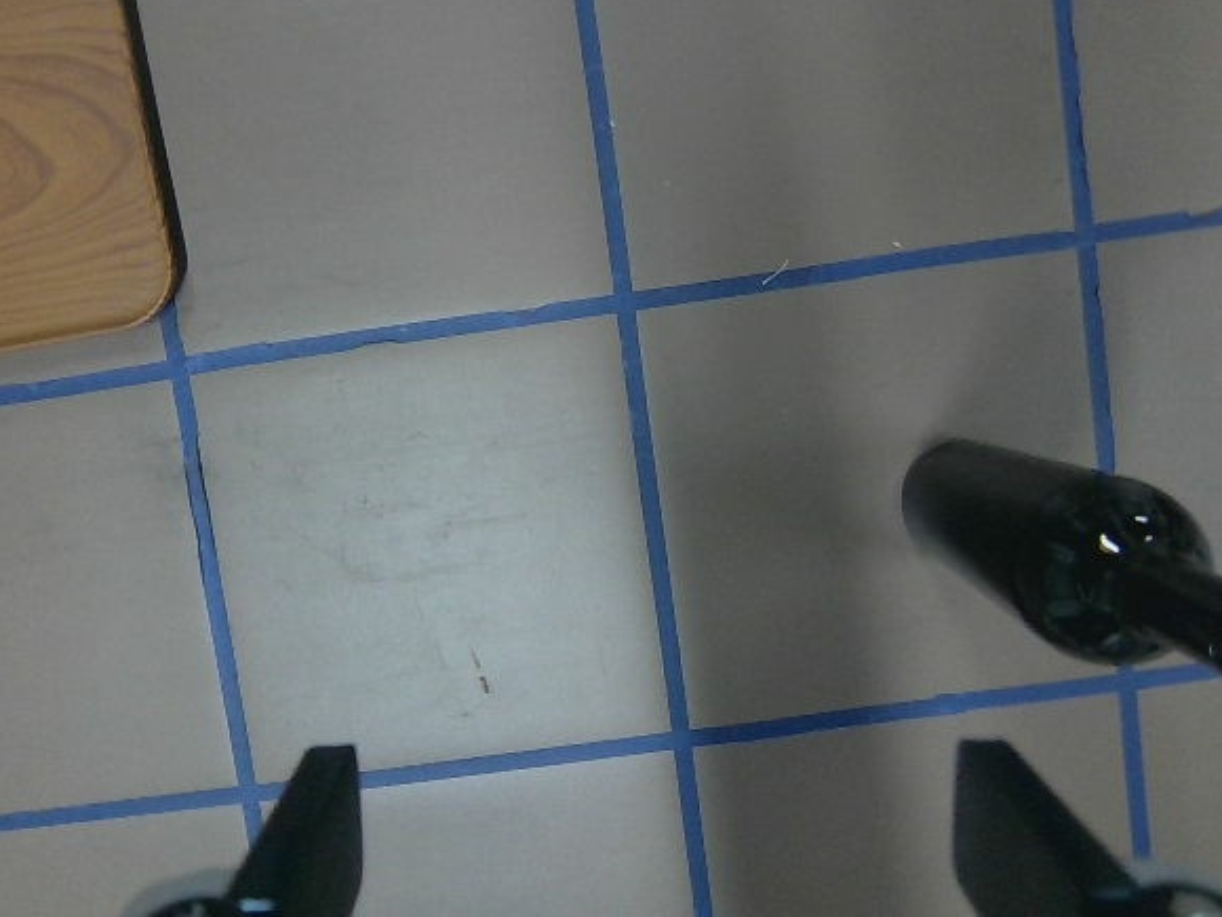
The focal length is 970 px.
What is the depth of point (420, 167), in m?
0.51
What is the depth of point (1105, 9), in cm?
49.7
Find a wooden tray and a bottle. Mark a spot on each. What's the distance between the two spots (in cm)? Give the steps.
Wooden tray: pixel (32, 237), depth ≈ 51.6 cm
Bottle: pixel (1090, 553), depth ≈ 35.1 cm
Gap across the image ≈ 49.6 cm
Depth gap = 51.6 - 35.1 = 16.5 cm
Distance = sqrt(gap across the image^2 + depth gap^2) = sqrt(49.6^2 + 16.5^2) = 52.3 cm
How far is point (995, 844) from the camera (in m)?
0.13
